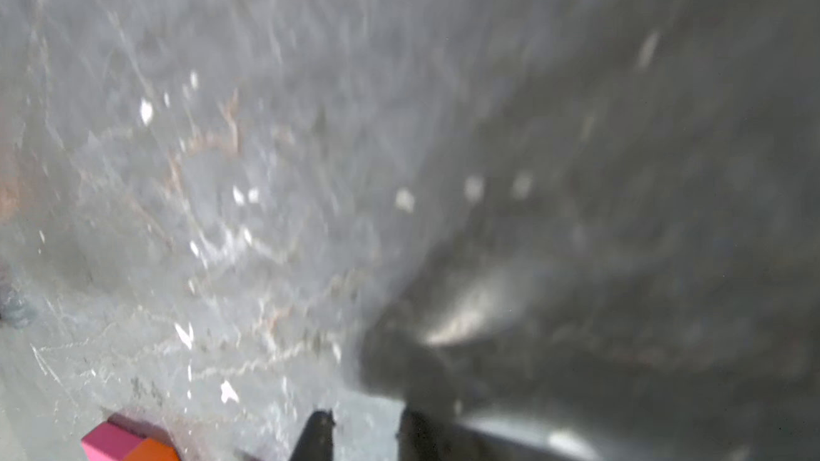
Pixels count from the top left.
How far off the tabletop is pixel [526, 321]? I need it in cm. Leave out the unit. 0.0
